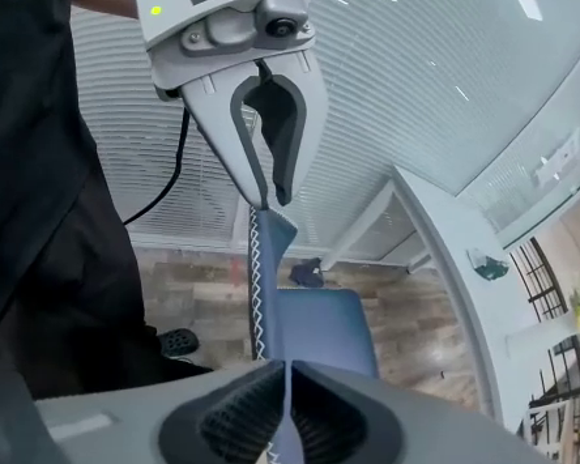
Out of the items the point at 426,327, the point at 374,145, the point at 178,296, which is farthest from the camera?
the point at 426,327

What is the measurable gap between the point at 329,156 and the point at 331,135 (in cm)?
8.6

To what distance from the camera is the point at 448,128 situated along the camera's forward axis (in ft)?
2.136

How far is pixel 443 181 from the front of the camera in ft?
2.875

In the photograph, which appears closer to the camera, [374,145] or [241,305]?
[374,145]

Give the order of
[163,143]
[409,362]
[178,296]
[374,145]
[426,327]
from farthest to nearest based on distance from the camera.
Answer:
1. [426,327]
2. [409,362]
3. [178,296]
4. [374,145]
5. [163,143]

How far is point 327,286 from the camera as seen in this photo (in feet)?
3.979

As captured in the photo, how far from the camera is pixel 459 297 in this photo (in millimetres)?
447

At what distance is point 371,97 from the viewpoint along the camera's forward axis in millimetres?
573

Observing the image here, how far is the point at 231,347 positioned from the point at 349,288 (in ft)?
2.757

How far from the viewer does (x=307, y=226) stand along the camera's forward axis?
3.468ft

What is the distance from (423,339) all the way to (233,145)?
174.3cm

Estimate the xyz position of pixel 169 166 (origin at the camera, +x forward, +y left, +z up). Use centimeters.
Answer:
(67.3, 44.9, 25.8)

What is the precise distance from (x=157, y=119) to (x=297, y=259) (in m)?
1.033

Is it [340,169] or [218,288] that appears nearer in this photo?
[340,169]

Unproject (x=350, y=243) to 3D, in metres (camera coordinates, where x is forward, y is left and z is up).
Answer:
(1.082, -0.342, -0.061)

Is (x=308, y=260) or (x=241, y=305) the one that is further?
(x=308, y=260)

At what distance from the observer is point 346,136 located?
2.242ft

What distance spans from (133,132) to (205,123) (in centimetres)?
69.6

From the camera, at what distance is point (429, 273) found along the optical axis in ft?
5.621

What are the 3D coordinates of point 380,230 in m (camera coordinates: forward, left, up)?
(1.166, -0.561, 0.019)

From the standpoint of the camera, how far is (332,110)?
0.605 metres

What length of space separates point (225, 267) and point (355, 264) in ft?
3.069
